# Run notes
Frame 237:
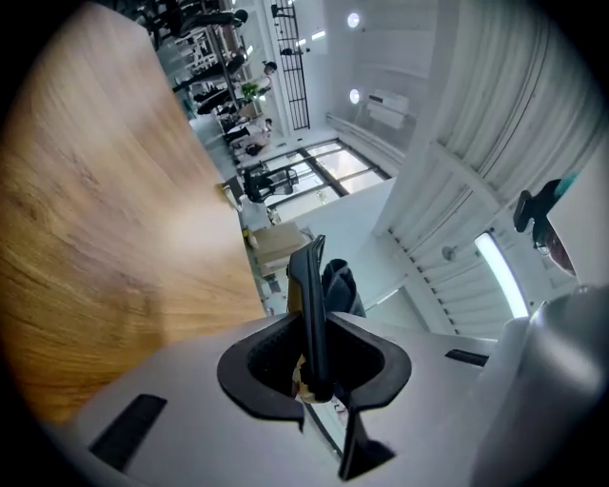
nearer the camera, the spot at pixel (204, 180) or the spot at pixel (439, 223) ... spot at pixel (204, 180)
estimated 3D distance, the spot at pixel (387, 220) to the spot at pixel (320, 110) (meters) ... 5.93
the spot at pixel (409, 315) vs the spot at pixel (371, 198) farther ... spot at pixel (371, 198)
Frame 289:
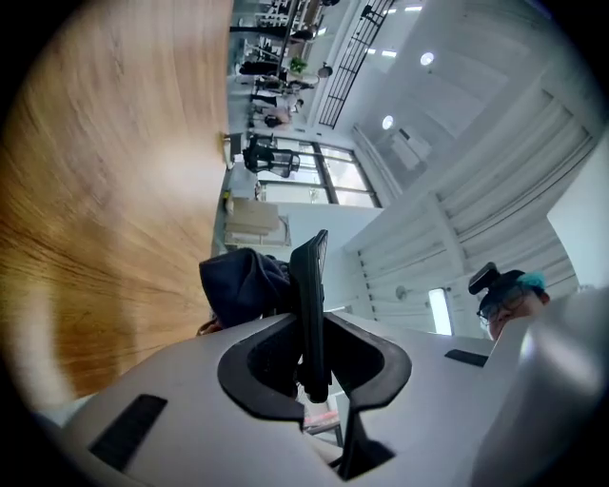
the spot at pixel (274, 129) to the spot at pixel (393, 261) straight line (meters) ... 5.46
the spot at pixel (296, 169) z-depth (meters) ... 2.21
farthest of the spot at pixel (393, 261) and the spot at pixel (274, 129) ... spot at pixel (274, 129)
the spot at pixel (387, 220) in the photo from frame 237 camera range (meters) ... 2.47
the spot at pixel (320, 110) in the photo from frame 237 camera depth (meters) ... 4.97
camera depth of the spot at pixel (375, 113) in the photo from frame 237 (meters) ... 3.75
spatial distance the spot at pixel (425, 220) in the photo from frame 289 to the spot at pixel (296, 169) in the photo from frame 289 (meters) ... 2.05
